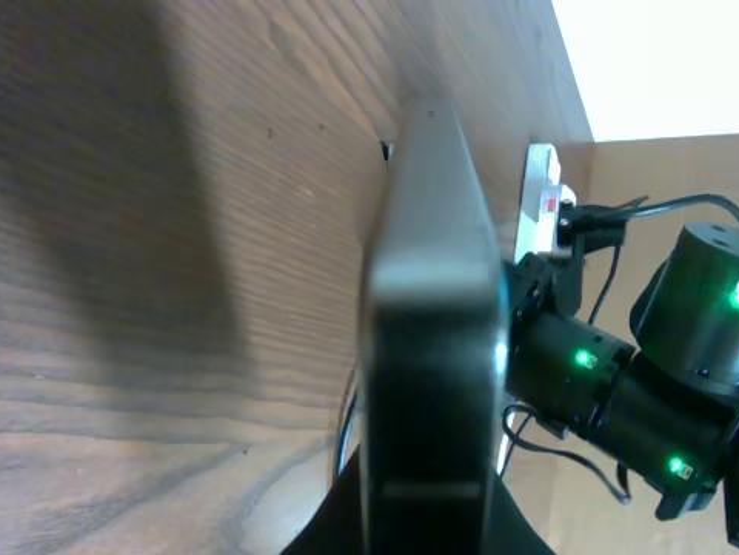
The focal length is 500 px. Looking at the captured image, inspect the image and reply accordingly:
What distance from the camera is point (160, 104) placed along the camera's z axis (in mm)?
188

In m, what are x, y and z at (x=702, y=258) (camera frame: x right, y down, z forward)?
(0.128, -0.007, 0.180)

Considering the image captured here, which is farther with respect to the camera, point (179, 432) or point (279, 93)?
point (279, 93)

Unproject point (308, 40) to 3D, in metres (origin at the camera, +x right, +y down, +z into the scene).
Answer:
(-0.029, -0.117, 0.251)

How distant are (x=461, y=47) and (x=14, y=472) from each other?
38.9cm

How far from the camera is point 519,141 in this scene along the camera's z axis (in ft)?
1.825

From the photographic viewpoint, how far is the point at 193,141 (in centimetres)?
20.1

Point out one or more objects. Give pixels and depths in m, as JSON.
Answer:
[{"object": "phone", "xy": [422, 309], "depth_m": 0.050}]

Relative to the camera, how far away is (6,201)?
15.2 centimetres

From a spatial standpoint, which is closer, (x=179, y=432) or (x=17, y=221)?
(x=17, y=221)

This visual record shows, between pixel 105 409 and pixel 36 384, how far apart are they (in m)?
0.025

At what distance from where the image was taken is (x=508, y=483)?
0.634m

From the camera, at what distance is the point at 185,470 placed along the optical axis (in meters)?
0.212

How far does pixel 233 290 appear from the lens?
8.89 inches

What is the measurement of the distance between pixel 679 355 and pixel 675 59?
0.701 meters

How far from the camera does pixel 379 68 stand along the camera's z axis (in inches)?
12.05

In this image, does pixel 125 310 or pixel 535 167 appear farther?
pixel 535 167

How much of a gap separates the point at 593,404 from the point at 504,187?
336 mm
